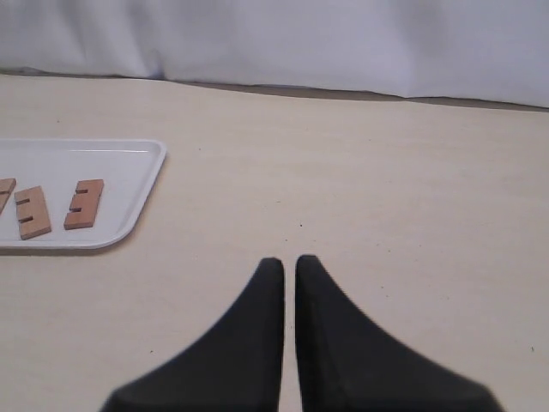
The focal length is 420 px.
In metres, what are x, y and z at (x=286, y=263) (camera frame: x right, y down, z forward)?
(0.011, 0.066, 0.374)

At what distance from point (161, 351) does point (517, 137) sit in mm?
513

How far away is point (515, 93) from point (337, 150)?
0.886ft

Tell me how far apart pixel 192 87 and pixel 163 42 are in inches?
3.17

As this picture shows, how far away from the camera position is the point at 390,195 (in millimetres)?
457

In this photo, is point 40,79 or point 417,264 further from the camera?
point 40,79

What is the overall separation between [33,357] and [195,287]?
0.121 meters

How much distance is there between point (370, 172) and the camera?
49.4cm

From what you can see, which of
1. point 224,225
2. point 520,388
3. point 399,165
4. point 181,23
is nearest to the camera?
point 520,388

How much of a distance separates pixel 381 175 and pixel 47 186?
0.371 m

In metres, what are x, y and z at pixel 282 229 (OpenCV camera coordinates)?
(0.009, 0.039, 0.410)

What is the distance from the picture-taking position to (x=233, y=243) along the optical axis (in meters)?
0.395

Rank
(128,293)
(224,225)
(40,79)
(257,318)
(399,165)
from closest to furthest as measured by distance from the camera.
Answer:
(257,318) < (128,293) < (224,225) < (399,165) < (40,79)

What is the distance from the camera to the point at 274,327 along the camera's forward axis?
79 millimetres

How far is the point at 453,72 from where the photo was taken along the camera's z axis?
1.910ft

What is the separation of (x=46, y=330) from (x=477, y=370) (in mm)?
310

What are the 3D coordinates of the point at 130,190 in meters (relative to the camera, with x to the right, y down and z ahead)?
(-0.155, 0.001, 0.460)

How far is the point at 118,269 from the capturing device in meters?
0.367

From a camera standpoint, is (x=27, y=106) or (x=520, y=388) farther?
(x=27, y=106)

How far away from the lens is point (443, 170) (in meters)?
0.499

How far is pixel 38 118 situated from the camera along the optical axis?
59.7 centimetres

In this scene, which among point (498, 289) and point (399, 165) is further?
point (399, 165)

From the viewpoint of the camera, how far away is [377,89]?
0.618 meters
